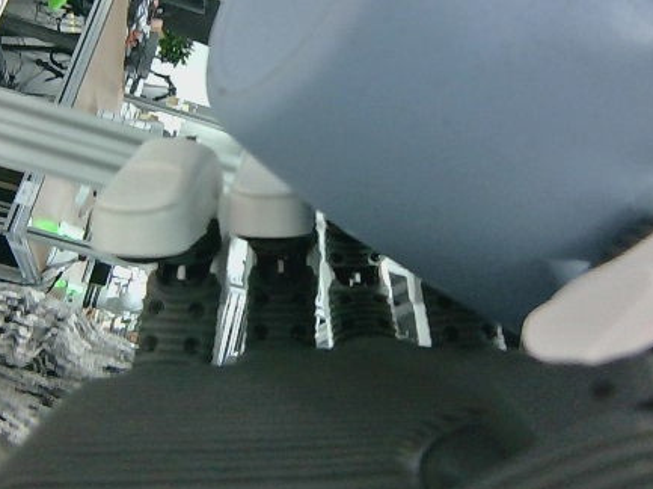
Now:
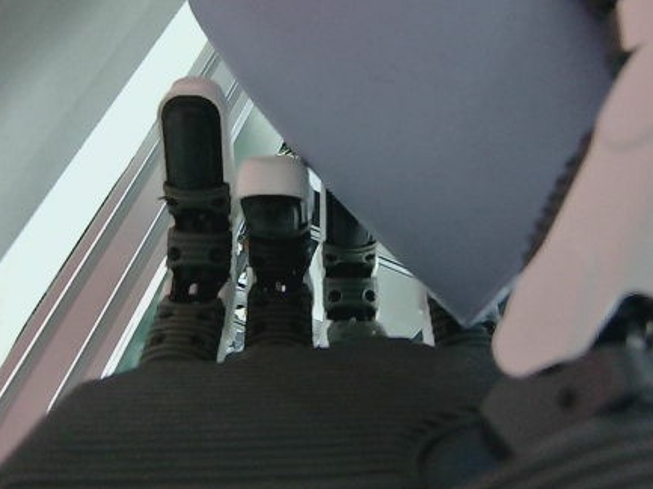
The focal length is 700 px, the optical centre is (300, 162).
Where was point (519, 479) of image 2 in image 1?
on the gripper
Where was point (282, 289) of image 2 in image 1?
moved
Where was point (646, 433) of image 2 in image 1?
on the gripper
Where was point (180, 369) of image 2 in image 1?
on the gripper
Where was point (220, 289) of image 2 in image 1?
moved
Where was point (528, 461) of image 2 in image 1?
on the gripper
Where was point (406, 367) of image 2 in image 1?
on the gripper
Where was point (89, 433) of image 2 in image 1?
on the gripper
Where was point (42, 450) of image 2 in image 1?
on the gripper
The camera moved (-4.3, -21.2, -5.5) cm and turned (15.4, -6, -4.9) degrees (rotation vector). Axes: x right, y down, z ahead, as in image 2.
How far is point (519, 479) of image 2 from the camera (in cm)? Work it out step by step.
Match in image 1: it moves with the camera, so can't triangulate
Estimated depth ≈ 6.9 cm
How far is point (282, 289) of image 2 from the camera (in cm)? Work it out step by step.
Match in image 1: it moved, so can't triangulate
Estimated depth ≈ 19.3 cm
